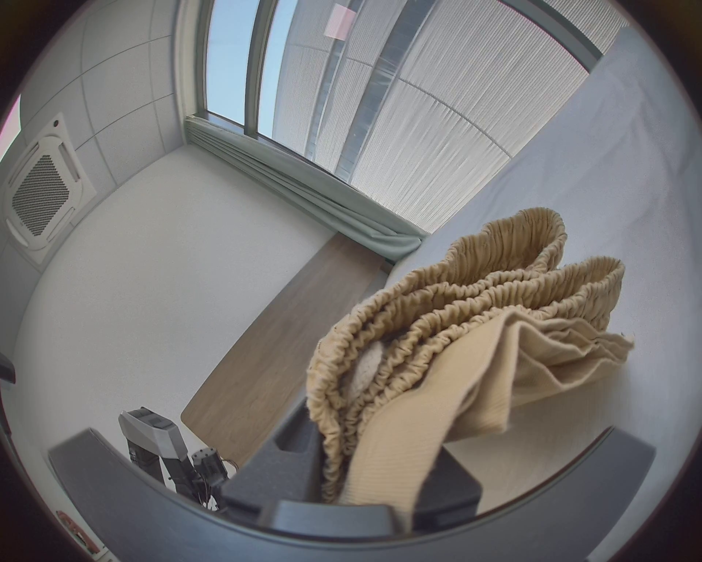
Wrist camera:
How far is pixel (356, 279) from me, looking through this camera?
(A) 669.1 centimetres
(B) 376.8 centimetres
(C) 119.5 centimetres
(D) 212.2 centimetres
(C)
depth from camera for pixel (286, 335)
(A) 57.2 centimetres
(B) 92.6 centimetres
(B)
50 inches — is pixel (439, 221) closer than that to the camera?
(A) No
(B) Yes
(B)
